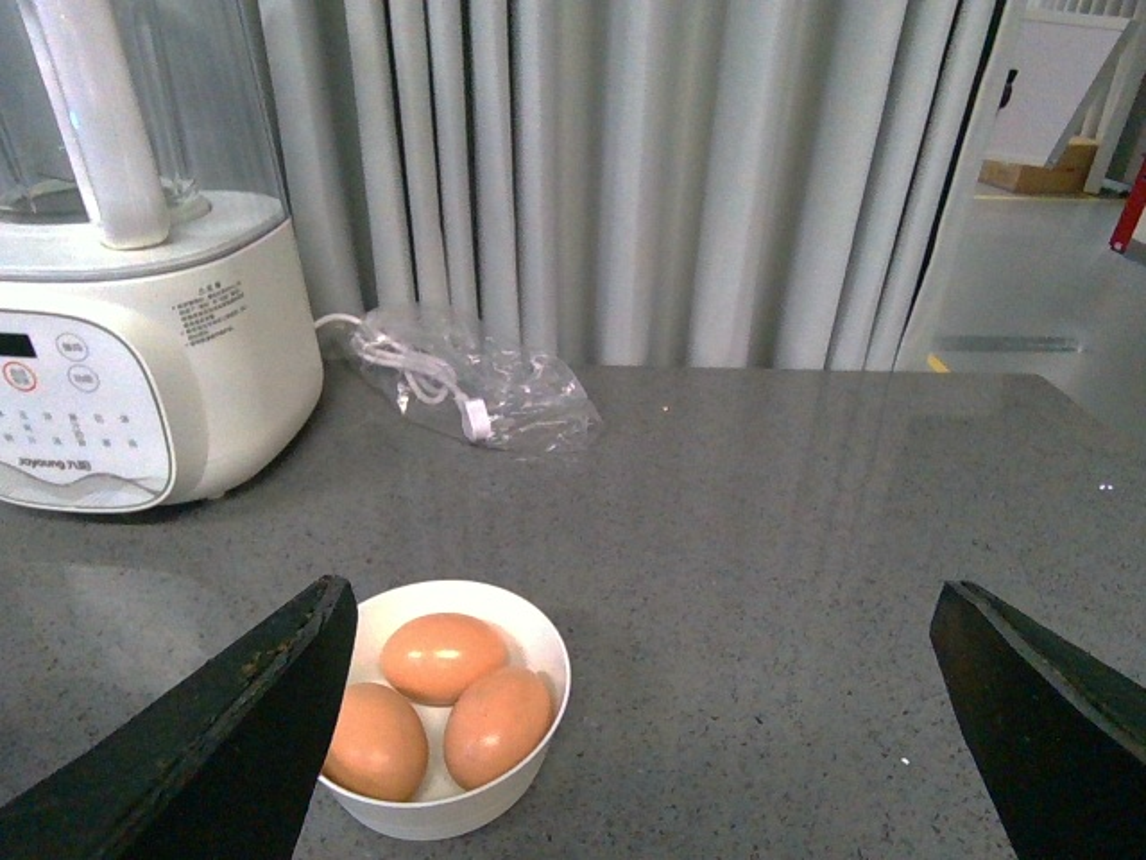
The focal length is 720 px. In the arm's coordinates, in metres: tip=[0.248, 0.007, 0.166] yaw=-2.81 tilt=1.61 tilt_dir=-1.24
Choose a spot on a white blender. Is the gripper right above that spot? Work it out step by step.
White blender: at (162, 366)
Spot straight below the gripper: below the picture
Error right in the picture ≈ -0.246 m
Error up in the picture ≈ 0.296 m
Picture right, in the arm's axes = (cos(yaw), sin(yaw)) = (cos(-2.81), sin(-2.81)) = (-0.946, -0.326)
Picture up, in the arm's axes = (-sin(yaw), cos(yaw)) = (0.326, -0.946)
Move = error right × picture right + error up × picture up = -0.246 × (-0.946, -0.326) + 0.296 × (0.326, -0.946) = (0.329, -0.200) m
New position = tip + move = (0.248, 0.007) + (0.329, -0.200) = (0.577, -0.193) m
Length of the move = √(0.329² + (-0.200)²) = 0.385 m
Lined up (within 0.02 m)? 0.385 ≥ 0.02, so no
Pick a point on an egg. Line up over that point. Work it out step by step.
Egg: at (380, 751)
Spot straight below the gripper: below the picture
Error right in the picture ≈ -0.089 m
Error up in the picture ≈ 0.113 m
Picture right, in the arm's axes = (cos(yaw), sin(yaw)) = (cos(-2.81), sin(-2.81)) = (-0.946, -0.326)
Picture up, in the arm's axes = (-sin(yaw), cos(yaw)) = (0.326, -0.946)
Move = error right × picture right + error up × picture up = -0.089 × (-0.946, -0.326) + 0.113 × (0.326, -0.946) = (0.121, -0.078) m
New position = tip + move = (0.248, 0.007) + (0.121, -0.078) = (0.369, -0.071) m
Length of the move = √(0.121² + (-0.078)²) = 0.144 m
Lined up already (within 0.02 m)? 0.144 ≥ 0.02, so no
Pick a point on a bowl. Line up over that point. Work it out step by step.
Bowl: at (443, 810)
Spot straight below the gripper: below the picture
Error right in the picture ≈ -0.061 m
Error up in the picture ≈ 0.093 m
Picture right, in the arm's axes = (cos(yaw), sin(yaw)) = (cos(-2.81), sin(-2.81)) = (-0.946, -0.326)
Picture up, in the arm's axes = (-sin(yaw), cos(yaw)) = (0.326, -0.946)
Move = error right × picture right + error up × picture up = -0.061 × (-0.946, -0.326) + 0.093 × (0.326, -0.946) = (0.088, -0.068) m
New position = tip + move = (0.248, 0.007) + (0.088, -0.068) = (0.336, -0.061) m
Length of the move = √(0.088² + (-0.068)²) = 0.111 m
Lined up already (within 0.02 m)? 0.111 ≥ 0.02, so no
